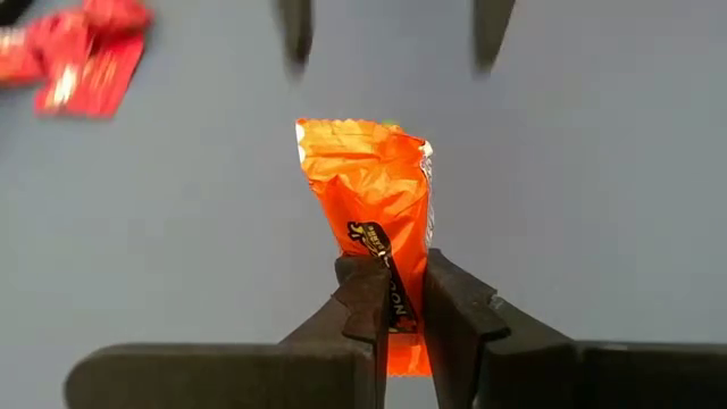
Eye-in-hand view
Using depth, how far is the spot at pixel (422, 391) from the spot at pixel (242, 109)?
about 22.3 centimetres
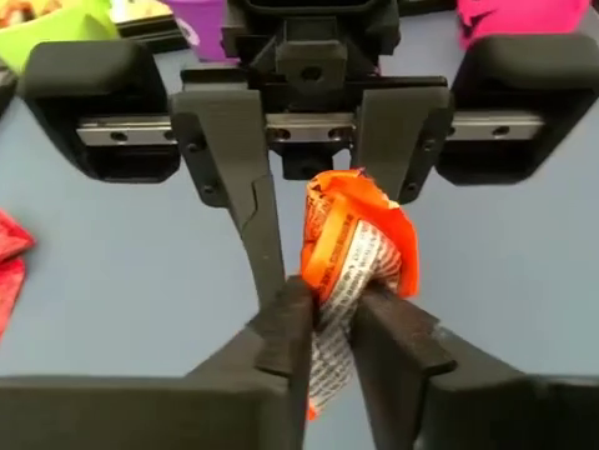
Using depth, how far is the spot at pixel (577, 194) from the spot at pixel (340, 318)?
about 29.5 centimetres
